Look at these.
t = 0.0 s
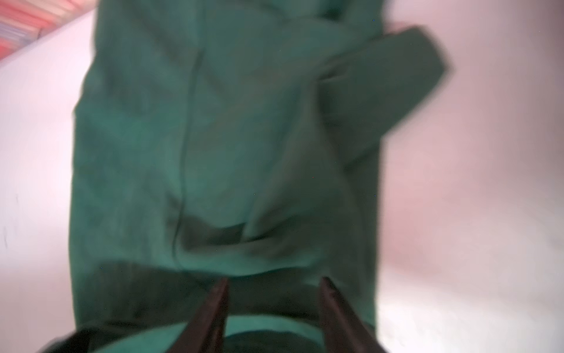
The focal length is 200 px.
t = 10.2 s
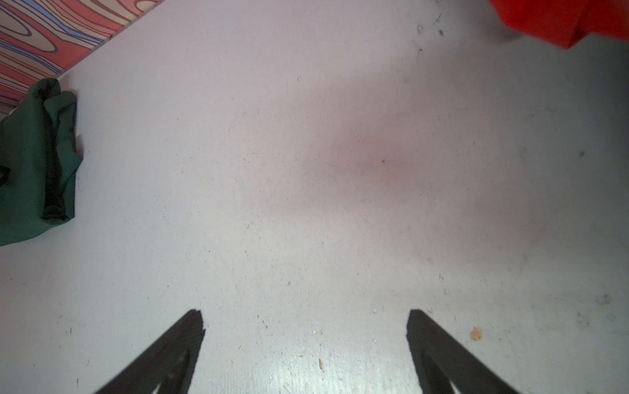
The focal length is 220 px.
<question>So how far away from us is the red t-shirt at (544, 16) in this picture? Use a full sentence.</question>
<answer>The red t-shirt at (544, 16) has a depth from the camera of 98 mm.</answer>
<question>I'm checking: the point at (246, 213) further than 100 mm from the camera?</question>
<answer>yes</answer>
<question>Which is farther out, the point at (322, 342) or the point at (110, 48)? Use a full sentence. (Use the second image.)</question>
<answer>Of the point at (322, 342) and the point at (110, 48), the more distant from the viewpoint is the point at (110, 48).</answer>
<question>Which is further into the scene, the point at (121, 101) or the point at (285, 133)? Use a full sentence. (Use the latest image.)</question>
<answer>Of the point at (121, 101) and the point at (285, 133), the camera is farther from the point at (121, 101).</answer>
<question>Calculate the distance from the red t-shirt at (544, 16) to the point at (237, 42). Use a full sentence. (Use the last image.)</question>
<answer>The red t-shirt at (544, 16) and the point at (237, 42) sit about 246 mm from each other.</answer>
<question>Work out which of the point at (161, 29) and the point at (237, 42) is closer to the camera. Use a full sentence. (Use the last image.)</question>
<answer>Between the point at (237, 42) and the point at (161, 29), the nearer to the camera turns out to be the point at (237, 42).</answer>
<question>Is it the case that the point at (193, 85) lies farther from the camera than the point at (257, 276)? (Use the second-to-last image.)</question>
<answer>yes</answer>
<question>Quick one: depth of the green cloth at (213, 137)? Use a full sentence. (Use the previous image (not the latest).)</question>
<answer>The green cloth at (213, 137) lies at roughly 133 mm from the camera.</answer>
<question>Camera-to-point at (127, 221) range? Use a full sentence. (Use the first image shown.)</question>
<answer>The point at (127, 221) is at a depth of 157 mm.</answer>
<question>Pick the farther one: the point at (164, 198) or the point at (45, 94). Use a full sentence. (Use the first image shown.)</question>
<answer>Of the point at (164, 198) and the point at (45, 94), the more remote from the camera is the point at (45, 94).</answer>
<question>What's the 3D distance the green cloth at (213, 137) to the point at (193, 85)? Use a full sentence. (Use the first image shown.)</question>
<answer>The estimated distance from the point at (193, 85) to the green cloth at (213, 137) is 41 mm.</answer>
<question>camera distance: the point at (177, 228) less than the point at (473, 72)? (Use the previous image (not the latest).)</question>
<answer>no</answer>
